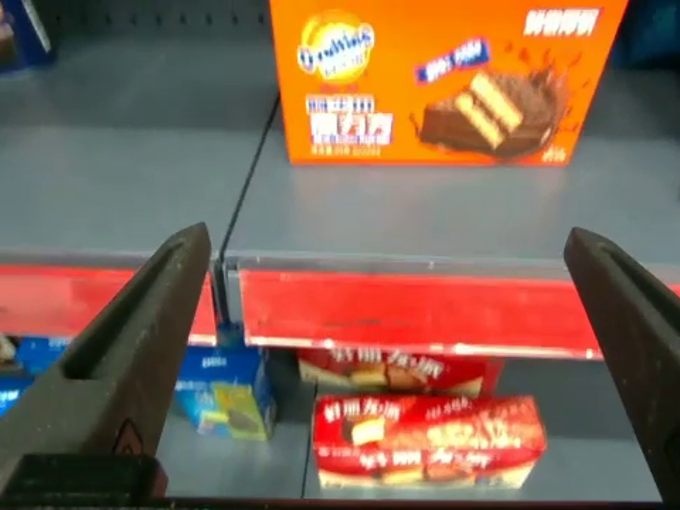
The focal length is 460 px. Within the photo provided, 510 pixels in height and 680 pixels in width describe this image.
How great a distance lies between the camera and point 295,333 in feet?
0.839

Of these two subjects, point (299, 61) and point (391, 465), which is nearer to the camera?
point (299, 61)

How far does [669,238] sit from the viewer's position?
25.1 centimetres

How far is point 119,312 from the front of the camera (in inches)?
3.61

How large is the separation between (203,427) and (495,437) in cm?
34.2

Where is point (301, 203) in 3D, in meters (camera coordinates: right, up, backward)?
(-0.024, 0.032, -0.285)

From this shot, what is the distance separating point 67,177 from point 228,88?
5.69 inches

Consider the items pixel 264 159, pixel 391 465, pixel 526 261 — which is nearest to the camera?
pixel 526 261

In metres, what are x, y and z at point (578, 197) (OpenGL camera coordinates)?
(0.146, 0.035, -0.280)

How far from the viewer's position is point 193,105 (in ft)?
1.206

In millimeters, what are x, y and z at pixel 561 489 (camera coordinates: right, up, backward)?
(260, -276, -541)

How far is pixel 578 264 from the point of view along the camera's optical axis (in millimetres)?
117

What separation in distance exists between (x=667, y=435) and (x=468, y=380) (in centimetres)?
50.4

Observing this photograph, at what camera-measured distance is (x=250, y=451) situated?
1.889ft

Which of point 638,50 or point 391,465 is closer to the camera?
point 638,50

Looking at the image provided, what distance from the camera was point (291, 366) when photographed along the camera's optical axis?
2.108ft

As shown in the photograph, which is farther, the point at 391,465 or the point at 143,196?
the point at 391,465

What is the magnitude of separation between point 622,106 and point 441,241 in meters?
0.216

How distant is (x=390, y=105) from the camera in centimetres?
28.7

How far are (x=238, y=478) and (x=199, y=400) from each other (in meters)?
0.108

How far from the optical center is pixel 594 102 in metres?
0.360

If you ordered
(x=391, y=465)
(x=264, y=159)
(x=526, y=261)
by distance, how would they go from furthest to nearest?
(x=391, y=465) > (x=264, y=159) > (x=526, y=261)

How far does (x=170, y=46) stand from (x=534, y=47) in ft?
1.098
